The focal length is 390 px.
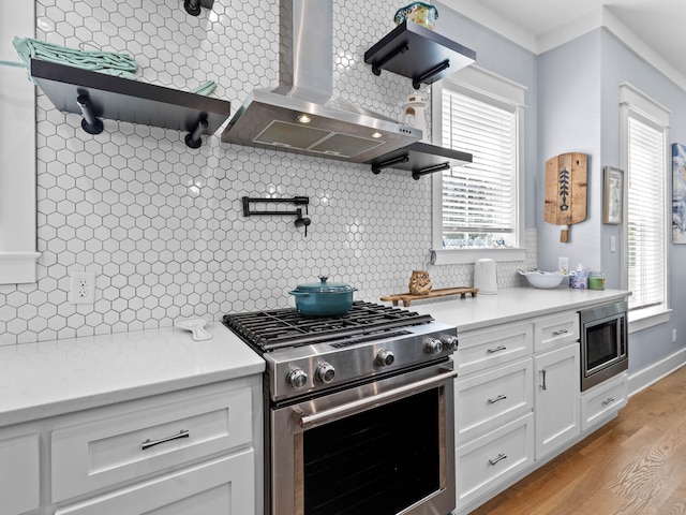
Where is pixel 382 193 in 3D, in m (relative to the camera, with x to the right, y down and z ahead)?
(0.23, -0.37, 2.29)

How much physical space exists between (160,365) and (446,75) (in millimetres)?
2194

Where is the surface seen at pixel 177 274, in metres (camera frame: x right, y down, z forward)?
(-0.70, 0.07, 1.66)

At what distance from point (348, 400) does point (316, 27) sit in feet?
5.39

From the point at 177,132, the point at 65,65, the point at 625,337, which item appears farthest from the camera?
the point at 625,337

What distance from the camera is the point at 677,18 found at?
310 cm

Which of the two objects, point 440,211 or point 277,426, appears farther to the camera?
point 440,211

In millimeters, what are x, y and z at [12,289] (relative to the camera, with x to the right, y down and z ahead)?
(-1145, 110, 1364)

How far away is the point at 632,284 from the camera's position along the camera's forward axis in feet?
11.5

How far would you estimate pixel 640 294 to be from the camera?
3.63 meters

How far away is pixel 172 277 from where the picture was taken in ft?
5.41

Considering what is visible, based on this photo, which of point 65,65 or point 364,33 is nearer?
point 65,65

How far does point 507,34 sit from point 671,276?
9.94 feet

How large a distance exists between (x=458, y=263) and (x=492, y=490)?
4.35 ft

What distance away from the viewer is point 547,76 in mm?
3299

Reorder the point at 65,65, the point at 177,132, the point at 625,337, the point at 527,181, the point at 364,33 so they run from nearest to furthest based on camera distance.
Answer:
the point at 65,65 → the point at 177,132 → the point at 364,33 → the point at 625,337 → the point at 527,181

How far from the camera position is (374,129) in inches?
63.8

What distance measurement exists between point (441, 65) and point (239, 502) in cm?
232

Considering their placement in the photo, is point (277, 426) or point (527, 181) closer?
point (277, 426)

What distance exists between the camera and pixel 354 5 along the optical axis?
2219mm

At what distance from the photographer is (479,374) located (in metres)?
1.79

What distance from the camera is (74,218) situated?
4.80 feet

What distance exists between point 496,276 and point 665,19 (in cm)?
248
